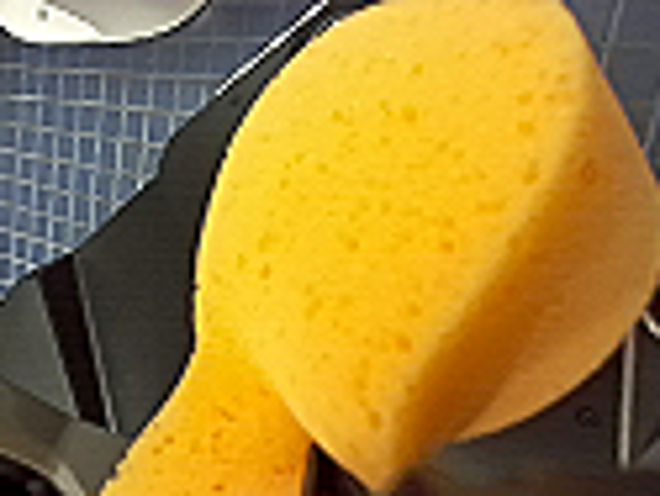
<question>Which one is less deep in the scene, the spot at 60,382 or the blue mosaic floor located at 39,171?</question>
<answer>The spot at 60,382.</answer>
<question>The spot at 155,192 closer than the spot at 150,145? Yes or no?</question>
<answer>Yes.</answer>
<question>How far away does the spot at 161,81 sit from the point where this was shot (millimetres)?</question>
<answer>664 millimetres.</answer>
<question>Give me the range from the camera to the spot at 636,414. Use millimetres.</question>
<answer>246 millimetres.</answer>
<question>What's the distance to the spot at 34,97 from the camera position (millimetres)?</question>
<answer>786 millimetres.</answer>
